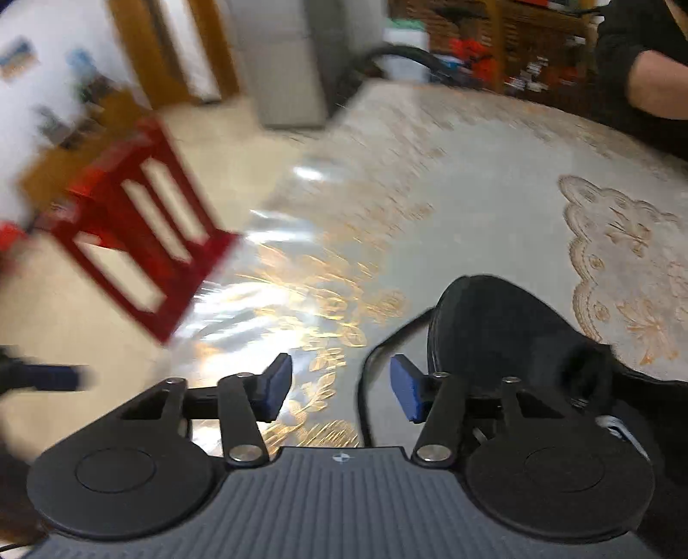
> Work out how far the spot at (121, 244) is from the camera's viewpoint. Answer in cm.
56.6 centimeters
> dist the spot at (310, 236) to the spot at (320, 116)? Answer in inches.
70.6 inches
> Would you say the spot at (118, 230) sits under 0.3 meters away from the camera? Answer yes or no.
no
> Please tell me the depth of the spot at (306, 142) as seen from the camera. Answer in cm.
181.0 centimeters
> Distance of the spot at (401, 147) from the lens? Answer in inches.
15.0 inches
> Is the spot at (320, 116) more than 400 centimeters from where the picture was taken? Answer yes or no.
no
